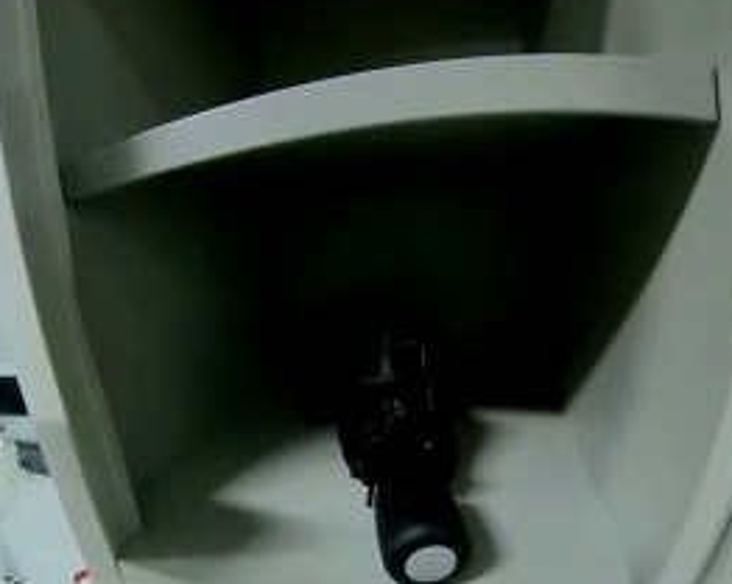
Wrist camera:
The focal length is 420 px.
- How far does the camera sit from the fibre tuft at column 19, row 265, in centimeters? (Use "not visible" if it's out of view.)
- not visible
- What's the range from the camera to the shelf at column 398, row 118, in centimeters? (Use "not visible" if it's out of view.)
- 16.3 cm
